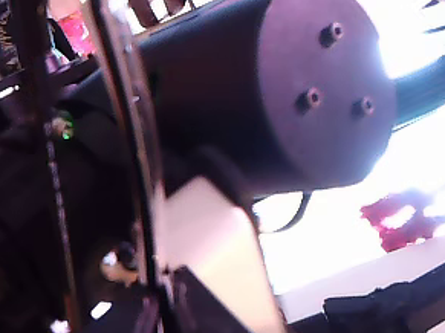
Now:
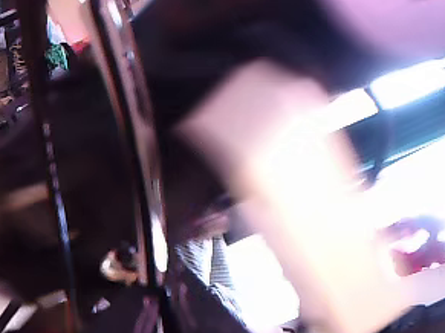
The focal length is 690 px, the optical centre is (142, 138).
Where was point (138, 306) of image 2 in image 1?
on the gripper
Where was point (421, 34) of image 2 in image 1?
moved
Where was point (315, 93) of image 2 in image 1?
moved
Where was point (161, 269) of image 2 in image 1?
moved
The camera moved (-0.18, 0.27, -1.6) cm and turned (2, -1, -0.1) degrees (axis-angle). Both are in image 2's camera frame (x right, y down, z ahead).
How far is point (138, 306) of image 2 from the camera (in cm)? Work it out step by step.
Match in image 1: it moves with the camera, so can't triangulate
Depth ≈ 11.3 cm
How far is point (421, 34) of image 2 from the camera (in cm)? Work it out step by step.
Match in image 1: it moved, so can't triangulate
Depth ≈ 18.1 cm
